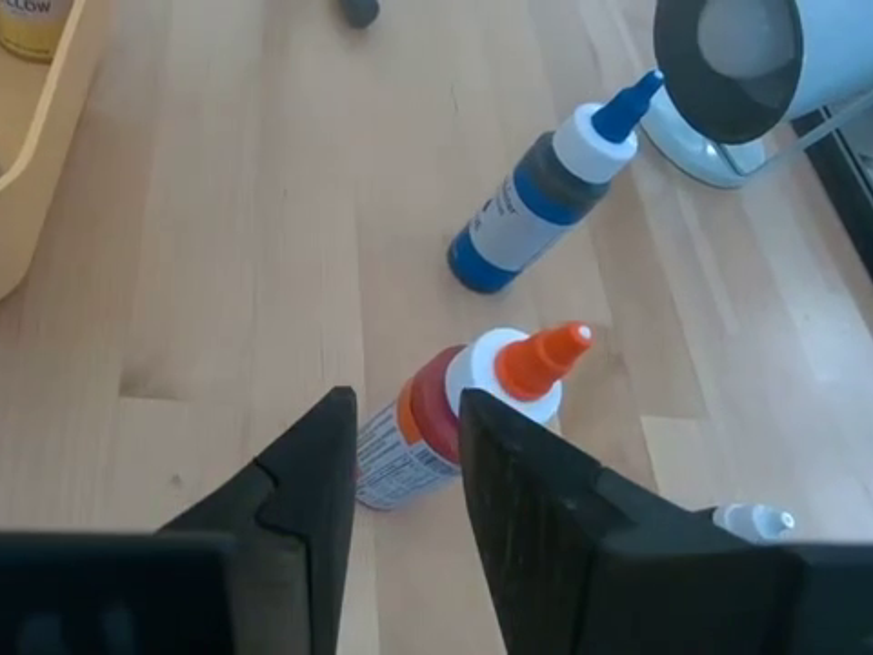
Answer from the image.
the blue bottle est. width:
33 mm.
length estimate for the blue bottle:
114 mm.
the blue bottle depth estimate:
219 mm.
